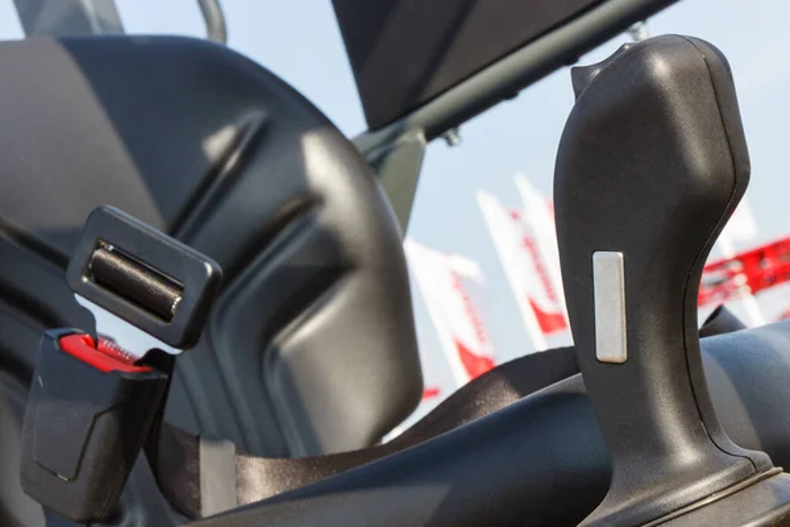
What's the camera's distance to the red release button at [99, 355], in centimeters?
The red release button at [99, 355] is at a depth of 65.6 cm.
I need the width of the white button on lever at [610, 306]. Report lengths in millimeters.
The real-world width of the white button on lever at [610, 306] is close to 9 mm.
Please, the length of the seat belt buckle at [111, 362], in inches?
The physical length of the seat belt buckle at [111, 362] comes to roughly 4.9 in.
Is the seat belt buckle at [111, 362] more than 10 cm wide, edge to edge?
No
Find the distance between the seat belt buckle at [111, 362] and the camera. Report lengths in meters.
The z-distance from the camera to the seat belt buckle at [111, 362] is 0.655 m.
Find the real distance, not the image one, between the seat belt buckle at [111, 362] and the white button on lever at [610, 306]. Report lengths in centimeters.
The seat belt buckle at [111, 362] and the white button on lever at [610, 306] are 23.6 cm apart.
